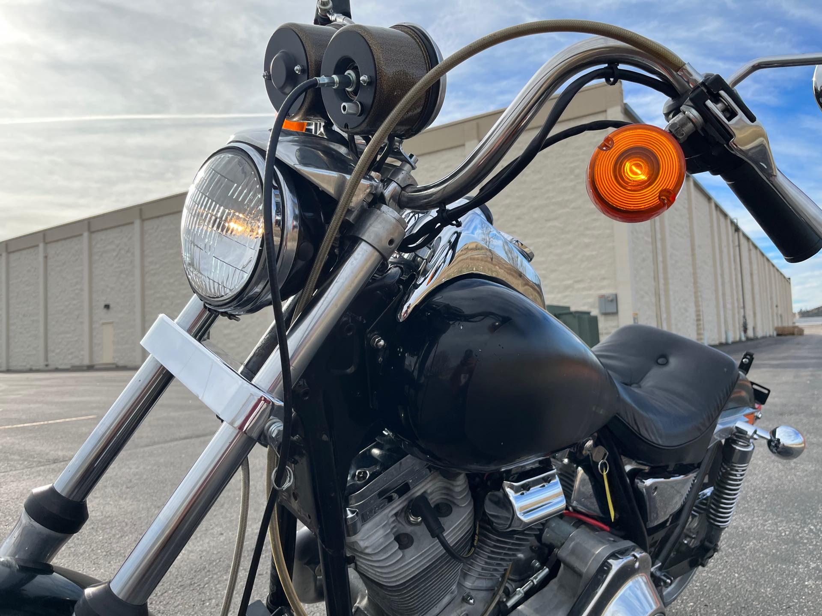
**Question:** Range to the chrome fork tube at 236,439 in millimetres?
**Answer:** 765

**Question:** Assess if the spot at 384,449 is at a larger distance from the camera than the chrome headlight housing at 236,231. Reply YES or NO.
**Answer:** YES.

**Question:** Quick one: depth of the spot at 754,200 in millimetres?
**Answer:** 948

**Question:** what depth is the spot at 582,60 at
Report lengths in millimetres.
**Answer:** 886

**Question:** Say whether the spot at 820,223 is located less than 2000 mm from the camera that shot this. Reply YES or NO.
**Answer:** YES.

